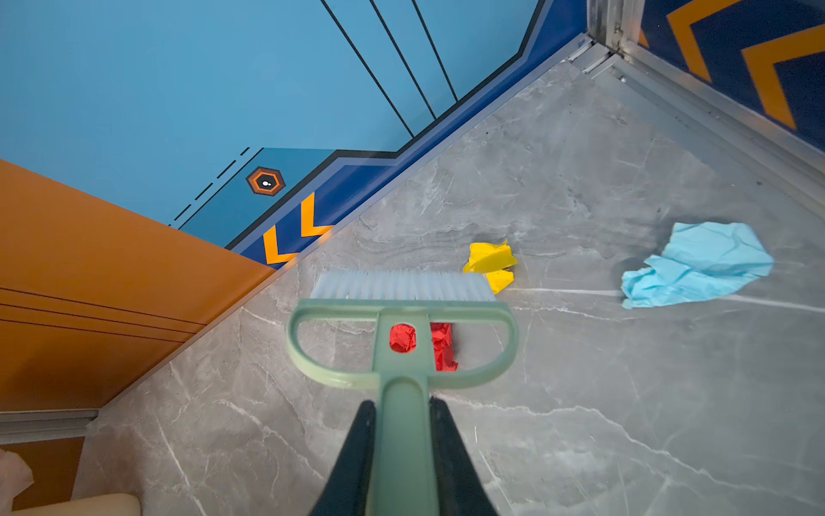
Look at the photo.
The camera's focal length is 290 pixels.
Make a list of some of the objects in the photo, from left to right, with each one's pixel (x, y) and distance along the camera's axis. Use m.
- yellow crumpled paper: [490, 260], 0.295 m
- light blue crumpled paper: [705, 261], 0.218 m

